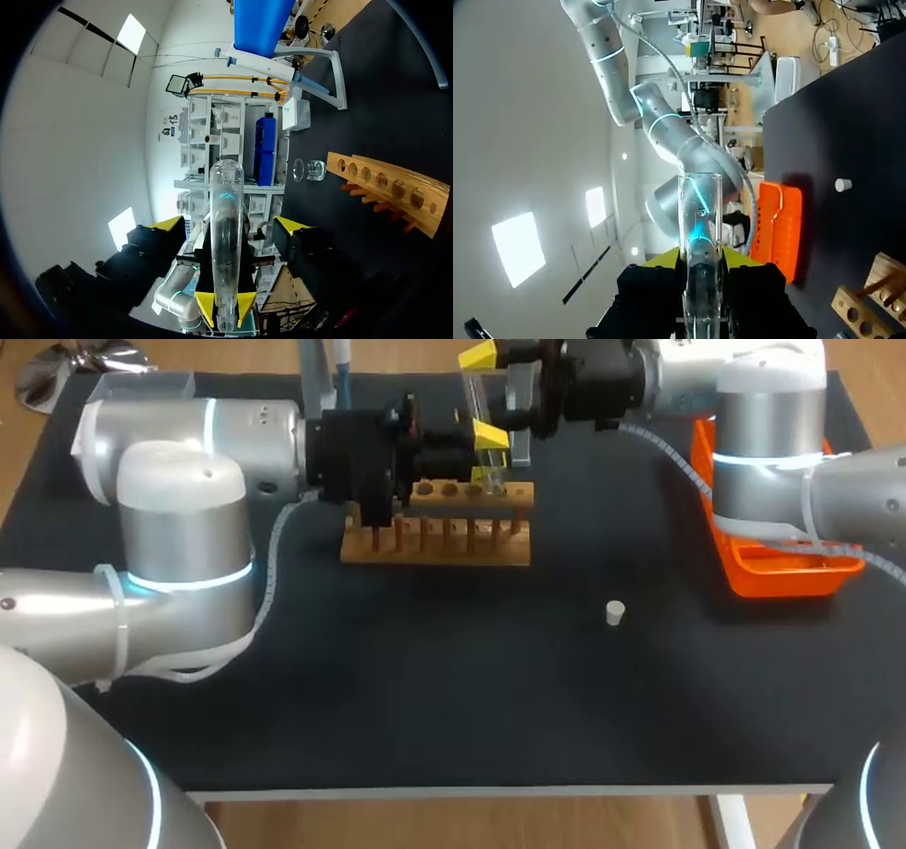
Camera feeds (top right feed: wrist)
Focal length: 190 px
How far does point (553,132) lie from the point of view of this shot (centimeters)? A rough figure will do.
201
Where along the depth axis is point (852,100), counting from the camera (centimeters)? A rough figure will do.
21
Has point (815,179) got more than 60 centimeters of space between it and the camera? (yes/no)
No.
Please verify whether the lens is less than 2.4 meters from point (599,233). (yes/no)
No.
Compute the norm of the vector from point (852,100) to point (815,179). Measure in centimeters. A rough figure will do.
19
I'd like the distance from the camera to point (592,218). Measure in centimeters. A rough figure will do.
279
